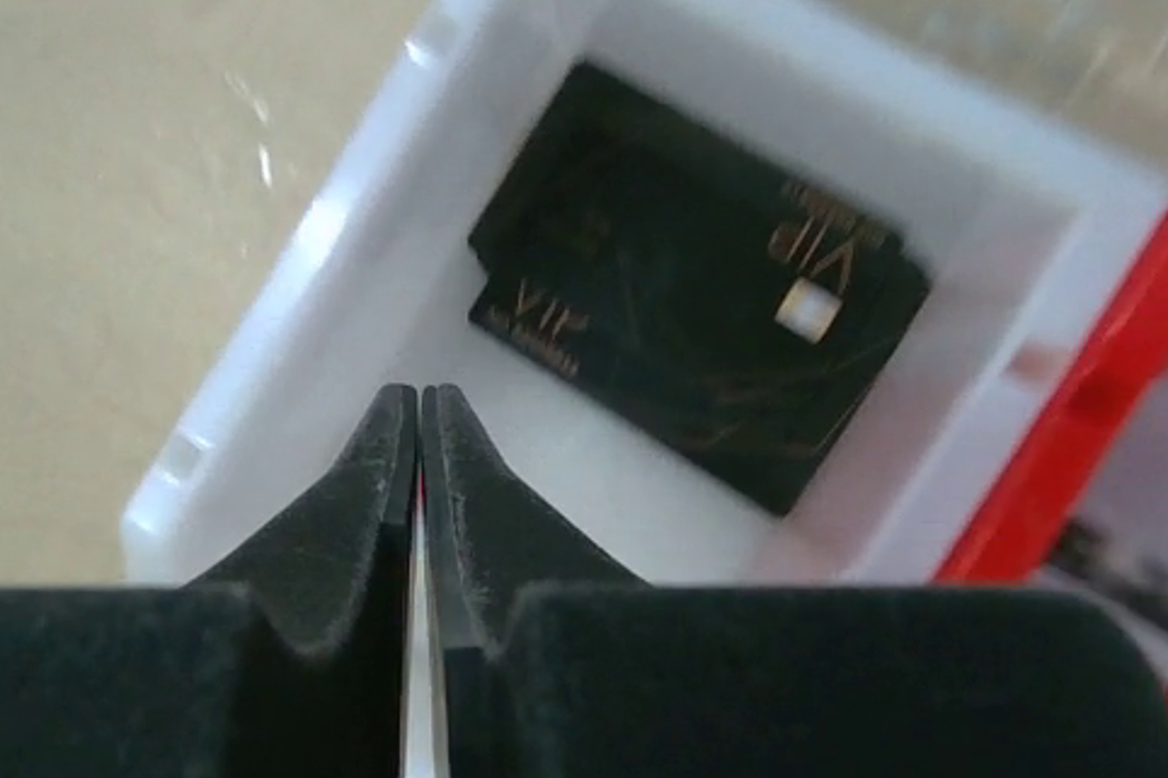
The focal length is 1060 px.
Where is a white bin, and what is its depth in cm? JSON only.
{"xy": [1026, 207], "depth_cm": 17.7}
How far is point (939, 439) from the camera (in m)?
0.168
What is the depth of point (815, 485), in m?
0.234
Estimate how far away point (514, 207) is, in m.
0.253
